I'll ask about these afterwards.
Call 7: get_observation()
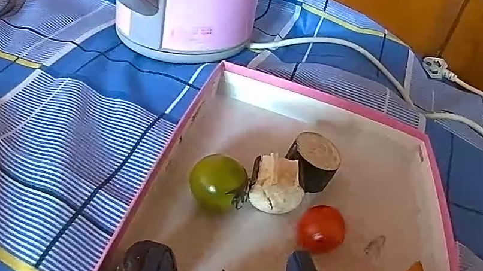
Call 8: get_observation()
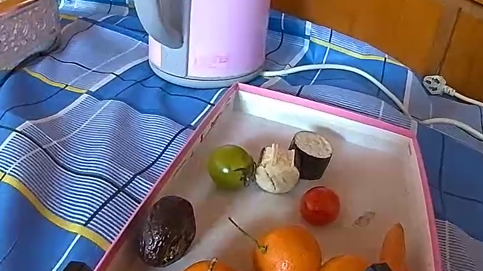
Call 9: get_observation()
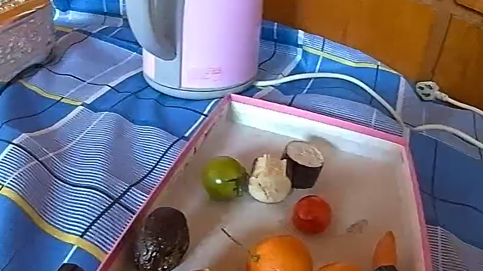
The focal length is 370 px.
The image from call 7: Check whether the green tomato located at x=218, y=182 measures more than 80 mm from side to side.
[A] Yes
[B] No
B
